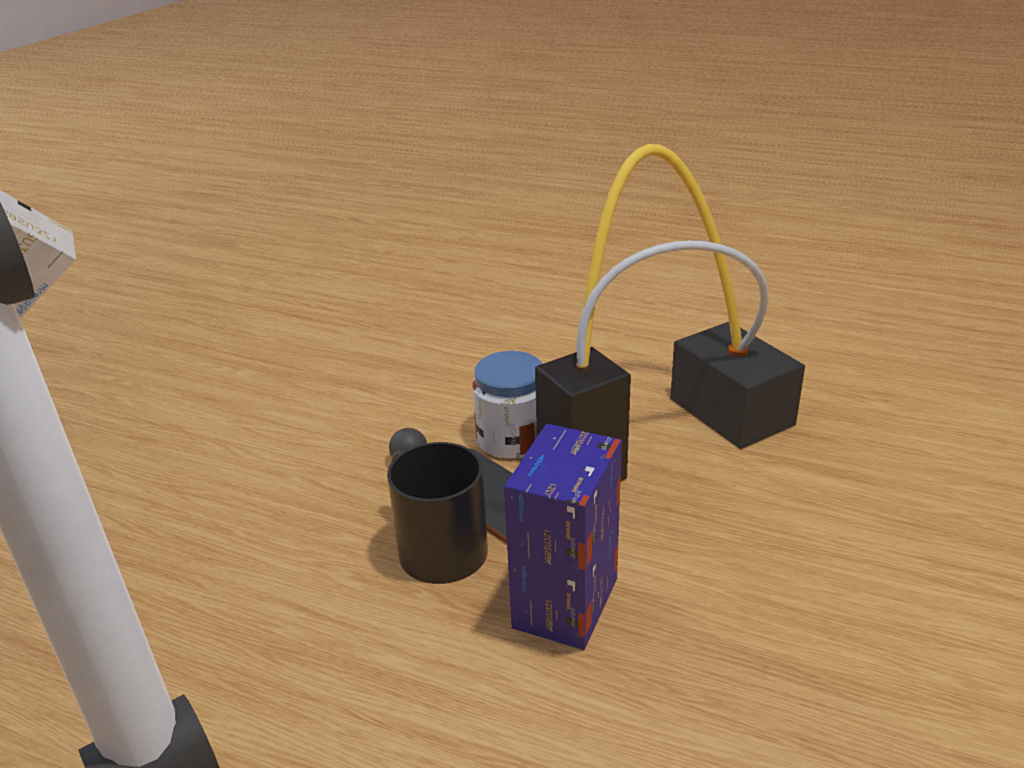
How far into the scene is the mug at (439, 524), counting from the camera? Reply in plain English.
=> From the viewpoint of this photo, the mug at (439, 524) is 823mm away.
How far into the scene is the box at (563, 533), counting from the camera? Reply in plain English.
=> From the viewpoint of this photo, the box at (563, 533) is 726mm away.
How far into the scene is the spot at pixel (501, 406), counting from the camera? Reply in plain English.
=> From the viewpoint of this photo, the spot at pixel (501, 406) is 977mm away.
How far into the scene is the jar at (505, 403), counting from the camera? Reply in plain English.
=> From the viewpoint of this photo, the jar at (505, 403) is 974mm away.
